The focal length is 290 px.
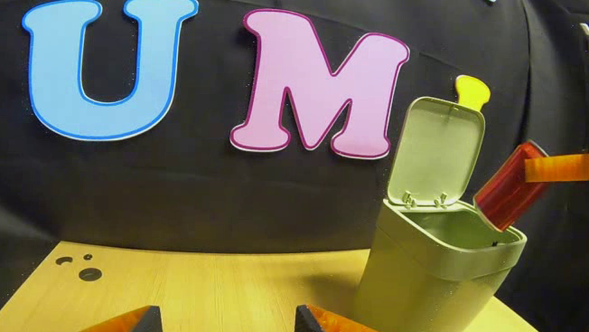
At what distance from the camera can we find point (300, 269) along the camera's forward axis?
65.9cm

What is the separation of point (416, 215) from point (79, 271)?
27.79 inches

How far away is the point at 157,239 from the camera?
572mm

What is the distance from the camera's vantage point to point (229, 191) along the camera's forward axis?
561 mm

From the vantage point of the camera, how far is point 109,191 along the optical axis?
48.1 centimetres

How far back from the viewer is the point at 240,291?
0.54 m

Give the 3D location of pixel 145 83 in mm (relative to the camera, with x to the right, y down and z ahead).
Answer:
(-231, -156, 404)

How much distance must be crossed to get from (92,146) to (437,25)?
2.576 feet

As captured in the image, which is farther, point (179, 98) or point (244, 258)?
point (244, 258)

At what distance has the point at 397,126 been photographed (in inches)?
23.18

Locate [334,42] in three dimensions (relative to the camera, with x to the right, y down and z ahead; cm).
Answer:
(8.5, -25.5, 48.7)

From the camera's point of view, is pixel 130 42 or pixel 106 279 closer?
pixel 130 42

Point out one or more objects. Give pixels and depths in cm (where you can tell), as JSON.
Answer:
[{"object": "bin", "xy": [427, 281], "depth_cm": 31.7}, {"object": "can", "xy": [509, 188]}]

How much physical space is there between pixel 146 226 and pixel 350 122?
1.610 ft

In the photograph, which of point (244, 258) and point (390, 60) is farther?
point (244, 258)

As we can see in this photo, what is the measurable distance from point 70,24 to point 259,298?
2.244ft

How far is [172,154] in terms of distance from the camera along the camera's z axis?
1.591 feet

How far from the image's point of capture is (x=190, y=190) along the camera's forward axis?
535 mm
